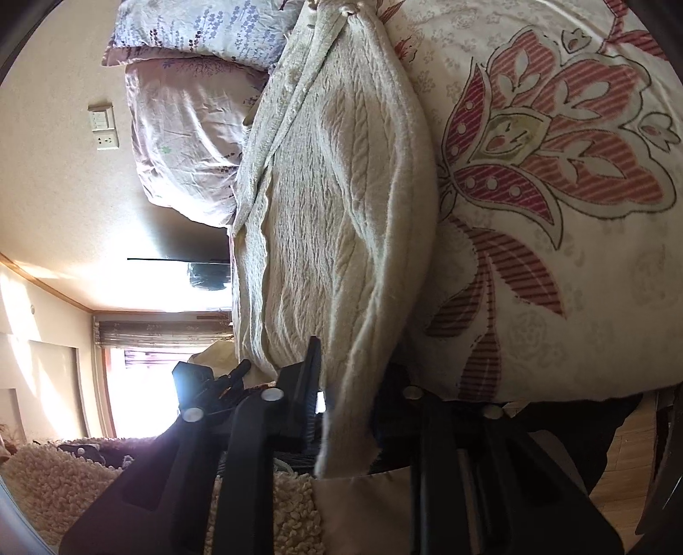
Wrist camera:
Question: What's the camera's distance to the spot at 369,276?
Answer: Depth: 10.9 centimeters.

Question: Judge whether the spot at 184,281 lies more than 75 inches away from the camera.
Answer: yes

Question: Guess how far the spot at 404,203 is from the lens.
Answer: Depth: 8.2 centimeters.

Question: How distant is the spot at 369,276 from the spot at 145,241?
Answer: Close to 113.0 centimeters.

